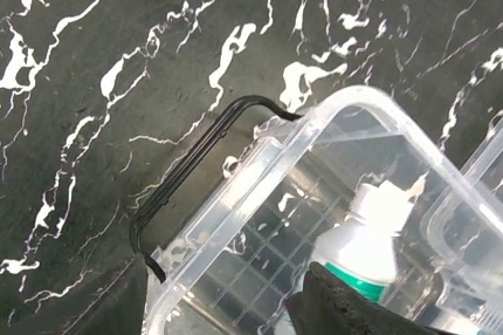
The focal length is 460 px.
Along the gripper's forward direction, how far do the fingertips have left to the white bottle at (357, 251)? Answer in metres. 0.053 m
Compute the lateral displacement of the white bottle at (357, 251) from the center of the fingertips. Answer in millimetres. 67 mm right
